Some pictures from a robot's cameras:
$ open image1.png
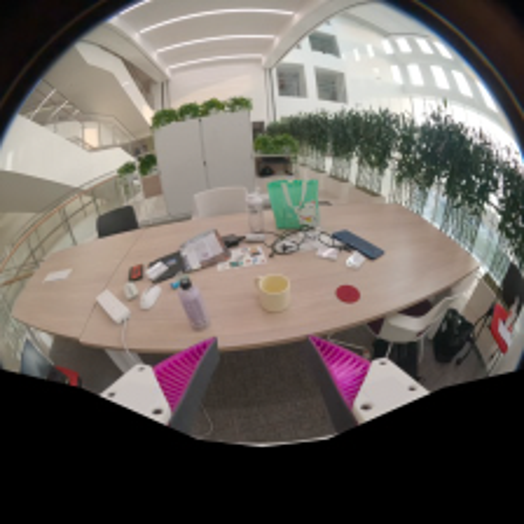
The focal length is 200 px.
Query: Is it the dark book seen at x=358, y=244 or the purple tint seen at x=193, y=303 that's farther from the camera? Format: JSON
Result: {"result": "dark book"}
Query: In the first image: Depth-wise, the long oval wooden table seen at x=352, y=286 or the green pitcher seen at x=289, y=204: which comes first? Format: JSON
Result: {"result": "long oval wooden table"}
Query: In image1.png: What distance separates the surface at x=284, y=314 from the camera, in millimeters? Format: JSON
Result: {"result_mm": 619}
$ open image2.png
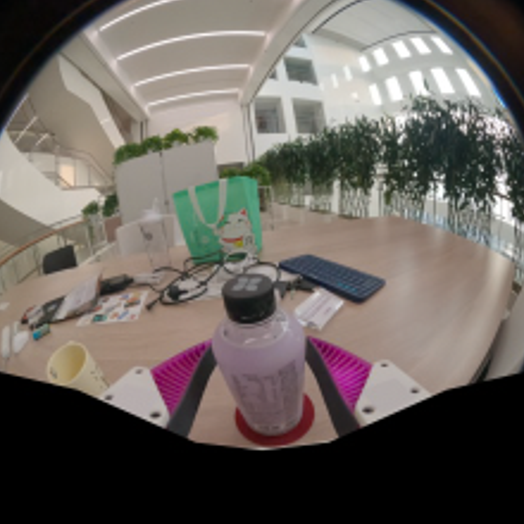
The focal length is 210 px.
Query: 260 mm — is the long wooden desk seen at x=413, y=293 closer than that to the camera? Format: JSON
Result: {"result": false}
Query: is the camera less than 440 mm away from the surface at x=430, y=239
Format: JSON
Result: {"result": false}
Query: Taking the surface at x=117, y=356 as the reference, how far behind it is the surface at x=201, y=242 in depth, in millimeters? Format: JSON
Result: {"result_mm": 384}
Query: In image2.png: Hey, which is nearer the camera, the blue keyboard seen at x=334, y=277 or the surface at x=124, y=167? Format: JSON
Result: {"result": "blue keyboard seen at x=334, y=277"}
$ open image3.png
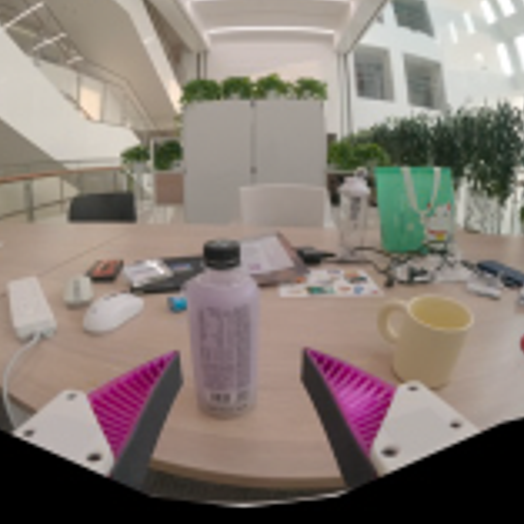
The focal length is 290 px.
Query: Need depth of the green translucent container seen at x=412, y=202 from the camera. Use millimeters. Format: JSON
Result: {"result_mm": 754}
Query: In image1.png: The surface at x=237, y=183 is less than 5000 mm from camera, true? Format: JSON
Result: {"result": true}
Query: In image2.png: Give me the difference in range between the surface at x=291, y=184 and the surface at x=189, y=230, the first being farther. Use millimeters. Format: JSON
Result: {"result_mm": 3518}
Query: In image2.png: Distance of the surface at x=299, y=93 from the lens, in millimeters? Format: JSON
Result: {"result_mm": 5274}
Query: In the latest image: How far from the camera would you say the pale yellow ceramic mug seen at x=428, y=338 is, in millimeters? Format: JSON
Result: {"result_mm": 267}
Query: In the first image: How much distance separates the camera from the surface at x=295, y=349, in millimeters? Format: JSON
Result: {"result_mm": 1578}
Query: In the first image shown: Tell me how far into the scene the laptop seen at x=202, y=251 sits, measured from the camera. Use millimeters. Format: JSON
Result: {"result_mm": 939}
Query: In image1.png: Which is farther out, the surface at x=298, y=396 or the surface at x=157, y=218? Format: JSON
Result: {"result": "surface at x=157, y=218"}
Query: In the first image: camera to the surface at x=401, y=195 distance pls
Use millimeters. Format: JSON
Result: {"result_mm": 2418}
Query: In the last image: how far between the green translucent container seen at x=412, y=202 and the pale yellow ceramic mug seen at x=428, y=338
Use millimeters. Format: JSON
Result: {"result_mm": 606}
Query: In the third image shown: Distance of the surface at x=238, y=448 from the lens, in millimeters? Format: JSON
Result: {"result_mm": 221}
